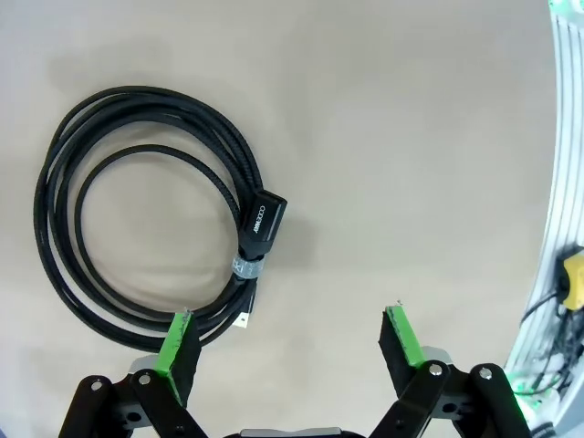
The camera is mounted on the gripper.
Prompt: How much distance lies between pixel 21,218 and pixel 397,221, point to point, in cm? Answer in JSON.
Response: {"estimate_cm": 25.3}

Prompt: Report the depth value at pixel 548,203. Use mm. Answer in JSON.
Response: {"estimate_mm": 211}

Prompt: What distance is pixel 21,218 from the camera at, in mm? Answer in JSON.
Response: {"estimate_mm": 173}

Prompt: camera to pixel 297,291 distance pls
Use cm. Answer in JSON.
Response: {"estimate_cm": 20.7}

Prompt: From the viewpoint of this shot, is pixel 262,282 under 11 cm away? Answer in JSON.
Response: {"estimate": false}

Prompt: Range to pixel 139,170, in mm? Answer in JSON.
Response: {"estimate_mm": 175}

